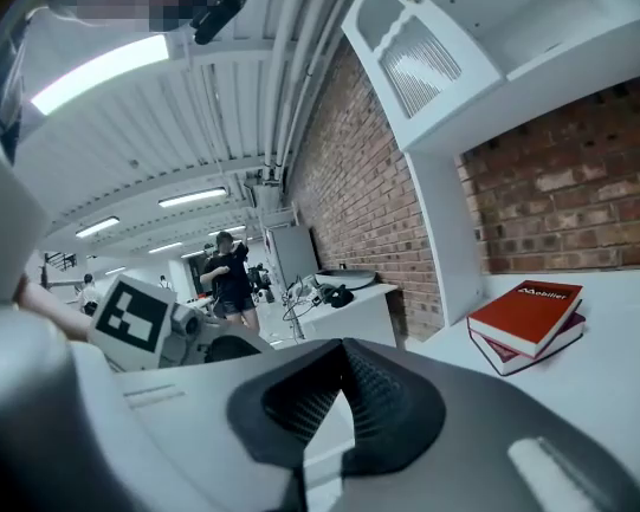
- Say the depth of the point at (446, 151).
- ~41.1 cm
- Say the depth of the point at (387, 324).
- ~98.6 cm
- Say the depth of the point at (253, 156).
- ~282.0 cm
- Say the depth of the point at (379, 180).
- ~95.3 cm
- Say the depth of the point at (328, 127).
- ~134.5 cm
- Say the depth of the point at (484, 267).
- ~50.0 cm
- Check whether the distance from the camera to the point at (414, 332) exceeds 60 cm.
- Yes
